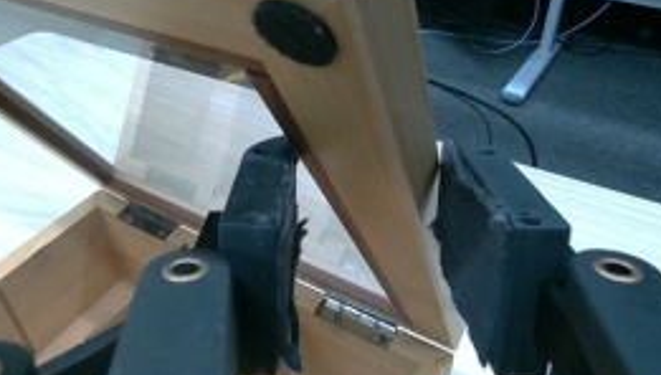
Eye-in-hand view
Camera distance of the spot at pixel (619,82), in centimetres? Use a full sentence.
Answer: Measured from the camera, the spot at pixel (619,82) is 192.5 cm away.
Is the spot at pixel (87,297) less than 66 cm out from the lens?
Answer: yes
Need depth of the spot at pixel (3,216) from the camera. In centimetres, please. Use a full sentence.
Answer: Looking through the camera, the spot at pixel (3,216) is about 42.8 cm away.
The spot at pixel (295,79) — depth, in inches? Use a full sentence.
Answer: Looking through the camera, the spot at pixel (295,79) is about 3.0 in away.
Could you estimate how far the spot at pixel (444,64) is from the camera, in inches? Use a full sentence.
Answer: The depth of the spot at pixel (444,64) is 80.0 in.
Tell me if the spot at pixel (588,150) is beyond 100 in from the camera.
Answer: no
